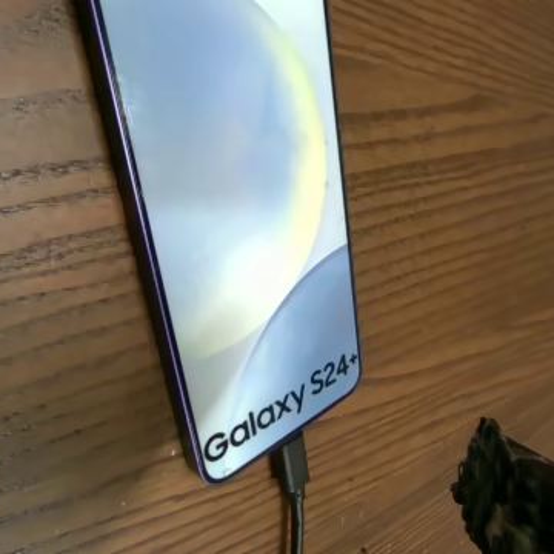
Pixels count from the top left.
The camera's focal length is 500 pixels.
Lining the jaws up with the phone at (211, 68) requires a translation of 0.01 m to the left and 0.06 m up.
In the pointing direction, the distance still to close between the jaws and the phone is 0.07 m.
